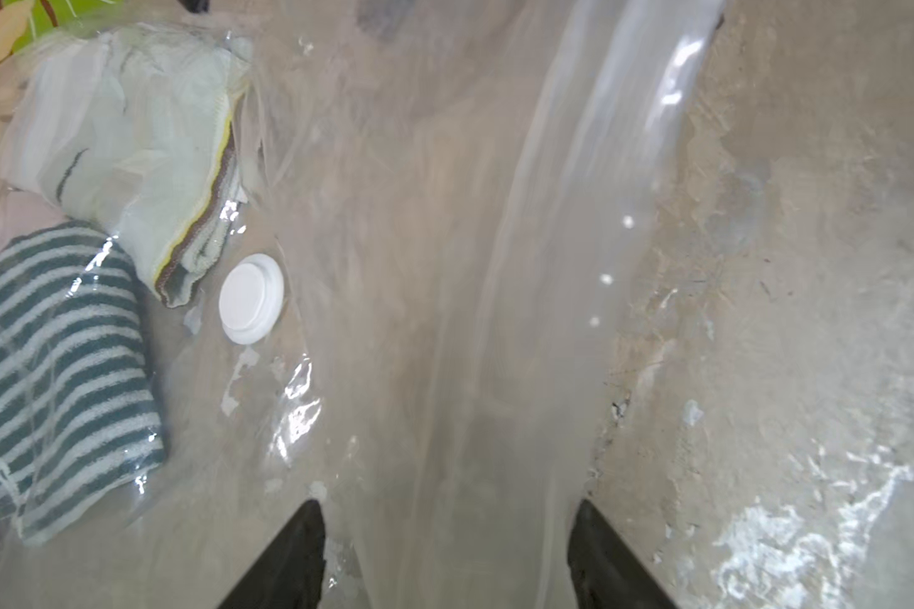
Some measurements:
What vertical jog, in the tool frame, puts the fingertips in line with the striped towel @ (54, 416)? 11.6 centimeters down
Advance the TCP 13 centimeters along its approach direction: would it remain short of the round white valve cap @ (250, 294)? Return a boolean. true
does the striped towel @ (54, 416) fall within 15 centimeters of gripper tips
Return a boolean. false
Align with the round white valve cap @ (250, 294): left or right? left
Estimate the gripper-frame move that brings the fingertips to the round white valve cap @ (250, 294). 12.9 centimeters left, 4.0 centimeters down, 18.0 centimeters forward
